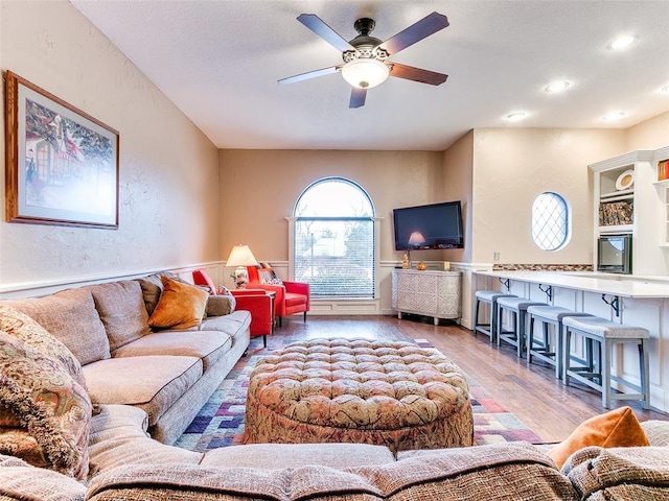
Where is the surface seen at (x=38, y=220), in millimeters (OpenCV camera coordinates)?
(-1764, -177, 2096)

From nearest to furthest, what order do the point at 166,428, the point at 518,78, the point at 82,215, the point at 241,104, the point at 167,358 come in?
the point at 166,428, the point at 167,358, the point at 82,215, the point at 518,78, the point at 241,104

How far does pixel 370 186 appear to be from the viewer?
6.09 metres

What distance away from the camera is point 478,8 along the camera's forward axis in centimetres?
245

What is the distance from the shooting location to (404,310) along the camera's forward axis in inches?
224

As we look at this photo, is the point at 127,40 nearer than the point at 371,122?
Yes

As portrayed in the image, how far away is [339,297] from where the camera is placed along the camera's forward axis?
609 centimetres

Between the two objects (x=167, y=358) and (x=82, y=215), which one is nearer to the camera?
(x=167, y=358)

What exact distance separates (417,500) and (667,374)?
3.06m

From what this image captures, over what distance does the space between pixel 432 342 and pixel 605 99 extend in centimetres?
340

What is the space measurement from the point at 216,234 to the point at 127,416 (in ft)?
15.6

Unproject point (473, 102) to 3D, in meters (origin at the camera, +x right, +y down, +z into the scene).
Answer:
(1.60, -1.71, 4.06)

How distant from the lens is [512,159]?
4926mm

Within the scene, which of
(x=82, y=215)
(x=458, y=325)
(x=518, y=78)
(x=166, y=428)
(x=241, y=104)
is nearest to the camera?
(x=166, y=428)

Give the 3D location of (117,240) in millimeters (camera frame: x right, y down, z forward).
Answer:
(-1828, -84, 2967)

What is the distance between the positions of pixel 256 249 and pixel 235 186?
1.16m

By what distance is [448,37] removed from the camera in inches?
109

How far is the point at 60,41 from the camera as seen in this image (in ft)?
7.49

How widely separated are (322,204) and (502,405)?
4.34 meters

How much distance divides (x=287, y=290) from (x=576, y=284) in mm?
3874

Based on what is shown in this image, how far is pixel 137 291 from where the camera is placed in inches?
108

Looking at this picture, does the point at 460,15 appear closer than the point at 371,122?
Yes

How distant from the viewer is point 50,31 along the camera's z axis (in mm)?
2191
